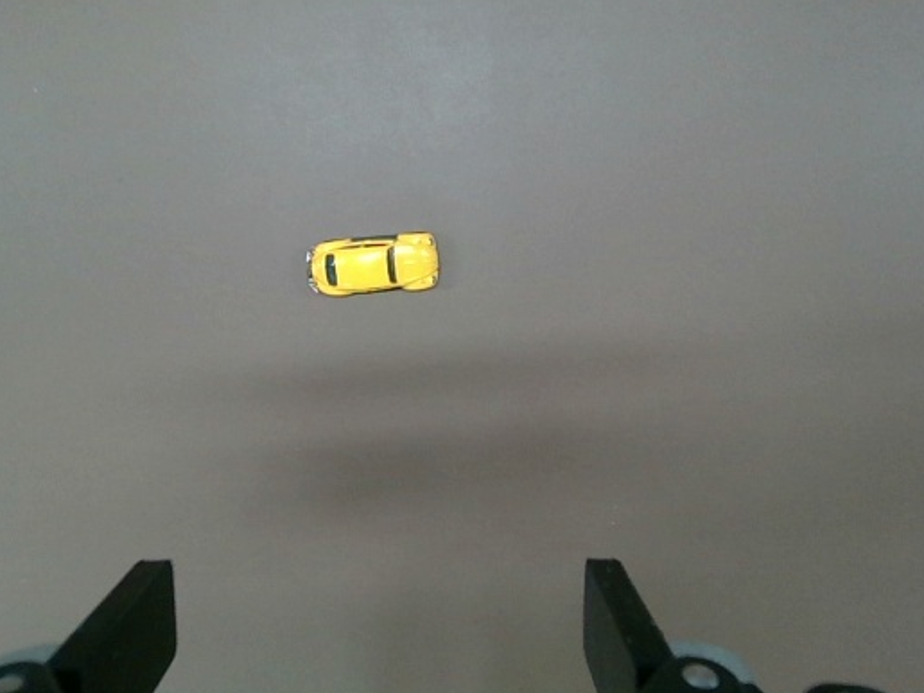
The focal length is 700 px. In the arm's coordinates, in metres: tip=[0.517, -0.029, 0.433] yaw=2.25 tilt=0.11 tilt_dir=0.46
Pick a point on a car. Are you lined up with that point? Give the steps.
Car: pixel (374, 266)
Where the gripper would land: (424, 284)
Error right in the image ≈ -0.041 m
Error up in the image ≈ 0.018 m
Image right, in the arm's axes = (cos(yaw), sin(yaw)) = (cos(2.25), sin(2.25)) = (-0.628, 0.778)
Image up, in the arm's axes = (-sin(yaw), cos(yaw)) = (-0.778, -0.628)
Move = error right × image right + error up × image up = -0.041 × (-0.628, 0.778) + 0.018 × (-0.778, -0.628) = (0.012, -0.043) m
Goal = tip + move = (0.517, -0.029) + (0.012, -0.043) = (0.529, -0.072) m
Distance to move = √(0.012² + (-0.043)²) = 0.045 m
Lined up (within 0.02 m)? 0.045 ≥ 0.02, so no
